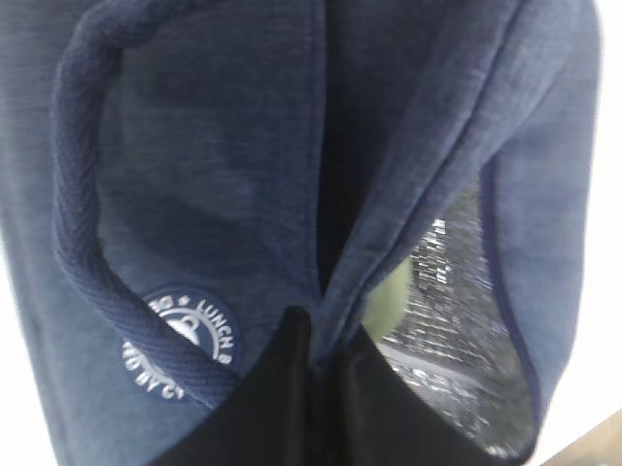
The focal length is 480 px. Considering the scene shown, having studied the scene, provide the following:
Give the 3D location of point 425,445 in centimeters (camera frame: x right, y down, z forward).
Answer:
(1.5, 3.1, 6.5)

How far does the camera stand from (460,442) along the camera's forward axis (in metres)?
0.067

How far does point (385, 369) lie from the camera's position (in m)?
0.088

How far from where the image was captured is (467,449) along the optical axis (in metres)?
0.064

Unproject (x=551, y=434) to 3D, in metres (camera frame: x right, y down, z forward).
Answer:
(0.200, 0.181, 0.402)

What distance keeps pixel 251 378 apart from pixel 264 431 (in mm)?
17

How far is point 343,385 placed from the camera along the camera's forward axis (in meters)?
0.084

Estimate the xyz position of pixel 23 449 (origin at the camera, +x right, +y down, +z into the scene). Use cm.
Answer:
(-11.9, 9.6, 19.8)

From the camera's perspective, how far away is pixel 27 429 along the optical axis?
0.650 feet

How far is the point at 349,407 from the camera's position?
0.252 feet

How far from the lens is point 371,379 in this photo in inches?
3.31

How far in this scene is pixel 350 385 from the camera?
8.2cm

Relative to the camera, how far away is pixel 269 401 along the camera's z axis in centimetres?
7.7
